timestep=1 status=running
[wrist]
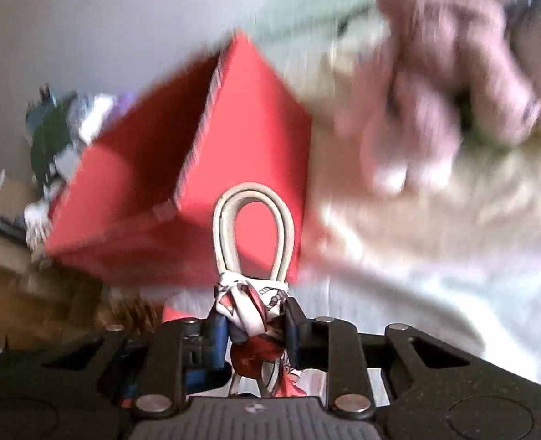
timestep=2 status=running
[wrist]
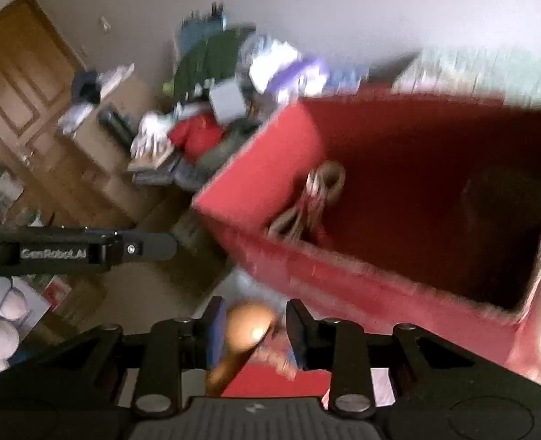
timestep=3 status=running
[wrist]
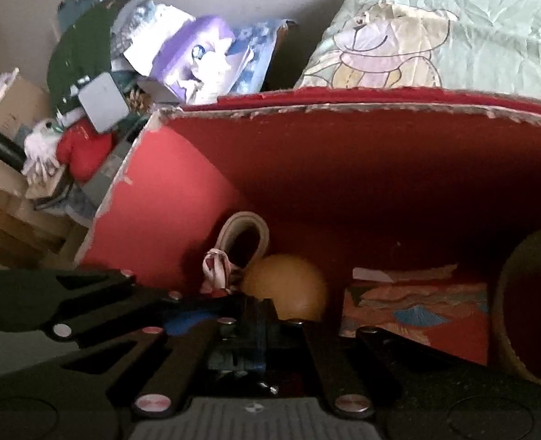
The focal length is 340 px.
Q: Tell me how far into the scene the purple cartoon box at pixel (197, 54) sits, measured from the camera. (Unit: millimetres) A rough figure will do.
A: 456 millimeters
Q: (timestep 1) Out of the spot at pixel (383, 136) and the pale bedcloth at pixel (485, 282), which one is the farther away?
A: the spot at pixel (383, 136)
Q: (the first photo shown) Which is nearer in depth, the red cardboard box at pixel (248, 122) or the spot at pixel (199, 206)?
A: the spot at pixel (199, 206)
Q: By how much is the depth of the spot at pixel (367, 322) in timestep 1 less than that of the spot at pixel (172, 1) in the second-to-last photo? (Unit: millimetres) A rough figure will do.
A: 720 millimeters
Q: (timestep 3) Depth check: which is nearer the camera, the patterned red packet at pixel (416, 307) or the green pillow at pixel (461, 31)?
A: the patterned red packet
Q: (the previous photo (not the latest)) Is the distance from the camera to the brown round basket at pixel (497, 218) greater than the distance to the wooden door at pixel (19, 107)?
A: no
